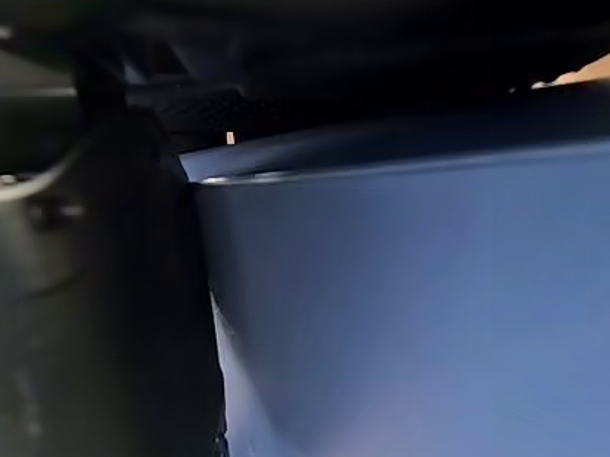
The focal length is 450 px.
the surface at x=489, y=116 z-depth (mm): 65
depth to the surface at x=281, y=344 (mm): 71
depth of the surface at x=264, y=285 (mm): 68
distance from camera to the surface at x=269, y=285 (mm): 68
